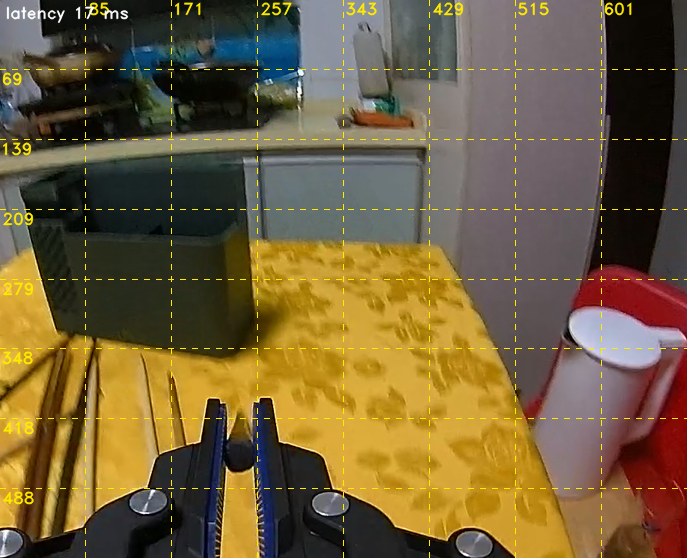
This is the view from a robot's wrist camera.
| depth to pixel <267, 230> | 111.4 cm |
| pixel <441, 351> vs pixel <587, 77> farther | pixel <587, 77> |
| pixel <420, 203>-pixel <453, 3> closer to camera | pixel <453, 3> |
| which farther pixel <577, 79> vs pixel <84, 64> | pixel <84, 64> |
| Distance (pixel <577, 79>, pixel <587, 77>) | 2.7 cm |
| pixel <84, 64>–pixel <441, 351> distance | 124.0 cm |
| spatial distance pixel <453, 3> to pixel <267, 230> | 68.4 cm |
